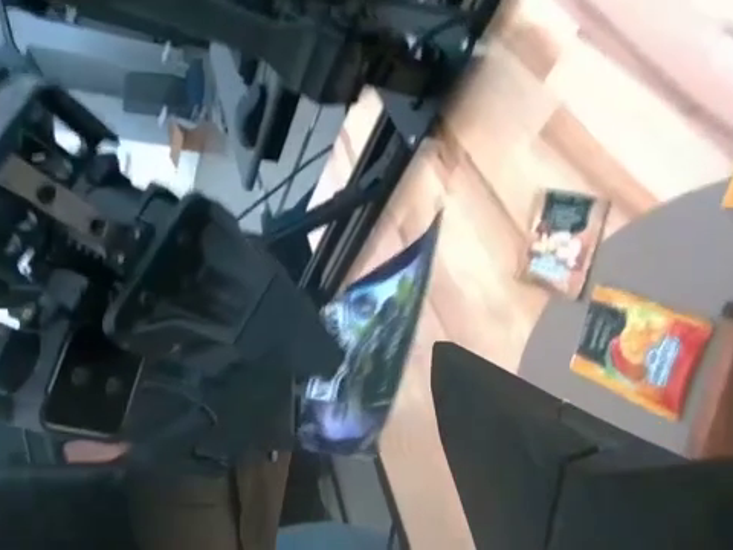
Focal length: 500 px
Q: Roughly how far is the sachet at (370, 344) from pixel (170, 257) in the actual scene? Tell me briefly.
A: Best guess: 7.8 cm.
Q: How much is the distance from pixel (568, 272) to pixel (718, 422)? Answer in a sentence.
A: It comes to 15.5 cm.
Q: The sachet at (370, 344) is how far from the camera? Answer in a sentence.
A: The depth is 15.0 cm.
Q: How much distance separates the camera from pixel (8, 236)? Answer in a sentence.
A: I'd estimate 14.7 cm.
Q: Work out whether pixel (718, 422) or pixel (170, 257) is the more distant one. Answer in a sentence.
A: The farther one is pixel (718, 422).
